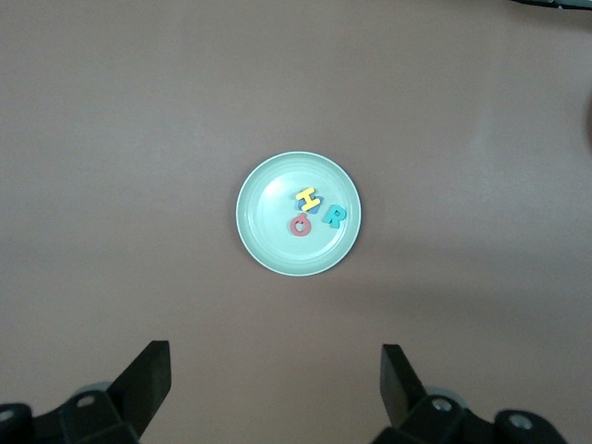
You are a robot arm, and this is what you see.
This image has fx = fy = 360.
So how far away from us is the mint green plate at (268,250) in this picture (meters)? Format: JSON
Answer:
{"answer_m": 0.595}
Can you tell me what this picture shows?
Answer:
A round mint green plate holding a few colorful letter shapes sits on a plain grayish-brown surface, with black gripper parts visible at the bottom.
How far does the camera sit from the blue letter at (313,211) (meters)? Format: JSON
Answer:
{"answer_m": 0.591}
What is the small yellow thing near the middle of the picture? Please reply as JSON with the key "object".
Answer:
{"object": "letter"}
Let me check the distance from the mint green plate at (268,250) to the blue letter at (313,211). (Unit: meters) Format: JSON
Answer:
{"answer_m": 0.097}
